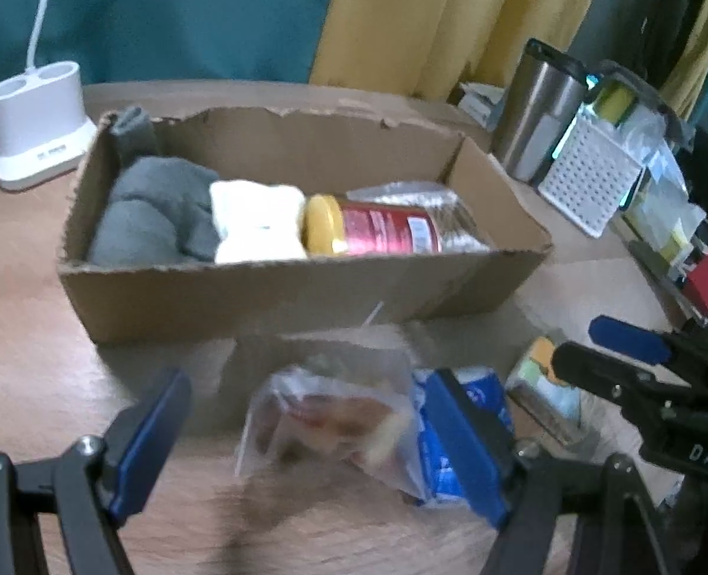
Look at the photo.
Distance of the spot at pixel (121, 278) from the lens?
0.107 m.
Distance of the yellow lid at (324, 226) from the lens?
0.167 m.
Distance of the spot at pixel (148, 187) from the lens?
0.156 m.
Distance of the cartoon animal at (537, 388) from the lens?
0.181 m.
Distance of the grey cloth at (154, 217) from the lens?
0.152 m.
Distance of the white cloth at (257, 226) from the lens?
0.170 m.
